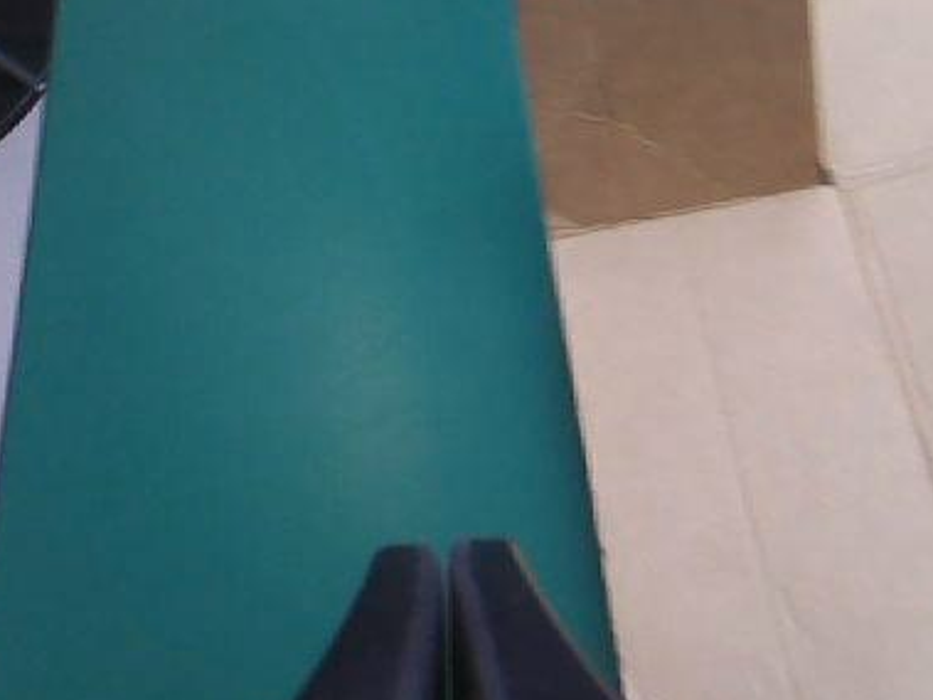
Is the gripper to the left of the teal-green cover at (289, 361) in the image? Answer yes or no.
No
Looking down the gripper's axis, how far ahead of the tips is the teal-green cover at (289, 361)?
34.7 cm
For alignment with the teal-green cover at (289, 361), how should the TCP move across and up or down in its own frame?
5.5 cm left / 11.7 cm down
